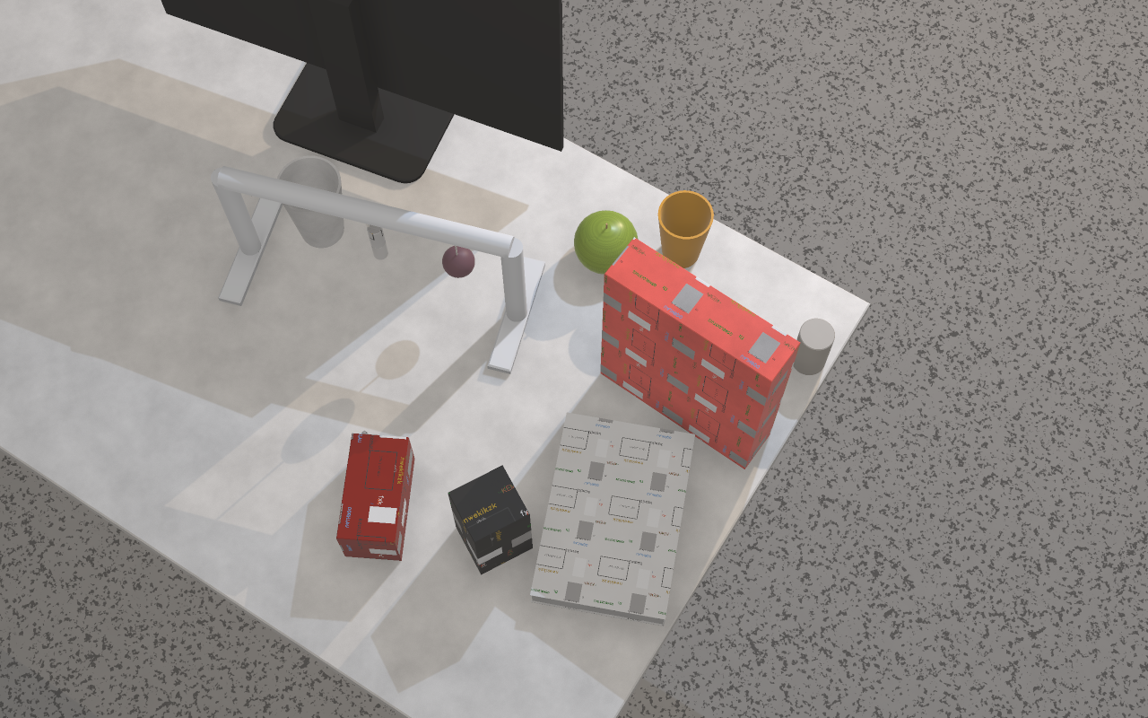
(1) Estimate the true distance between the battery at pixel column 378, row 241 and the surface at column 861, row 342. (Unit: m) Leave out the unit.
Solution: 1.15
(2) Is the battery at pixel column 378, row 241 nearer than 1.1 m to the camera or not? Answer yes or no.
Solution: no
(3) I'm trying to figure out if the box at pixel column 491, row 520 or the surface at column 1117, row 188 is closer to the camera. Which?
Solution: box at pixel column 491, row 520
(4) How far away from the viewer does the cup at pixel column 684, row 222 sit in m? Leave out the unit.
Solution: 1.91
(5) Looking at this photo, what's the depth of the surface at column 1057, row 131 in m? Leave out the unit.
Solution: 2.84
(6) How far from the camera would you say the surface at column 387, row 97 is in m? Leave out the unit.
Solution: 2.01
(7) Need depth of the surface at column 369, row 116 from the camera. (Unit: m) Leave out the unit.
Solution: 1.96
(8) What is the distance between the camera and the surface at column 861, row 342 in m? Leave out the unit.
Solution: 2.66
